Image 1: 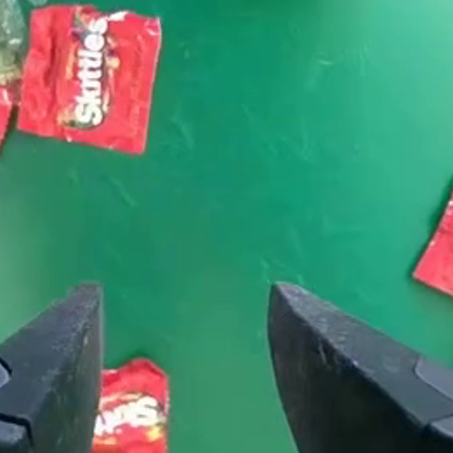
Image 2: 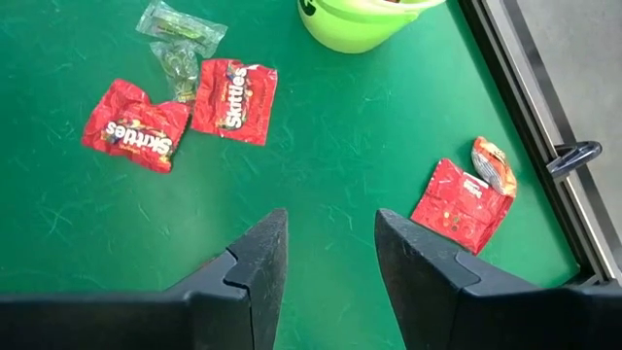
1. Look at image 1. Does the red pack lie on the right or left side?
left
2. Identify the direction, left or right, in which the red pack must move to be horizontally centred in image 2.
right
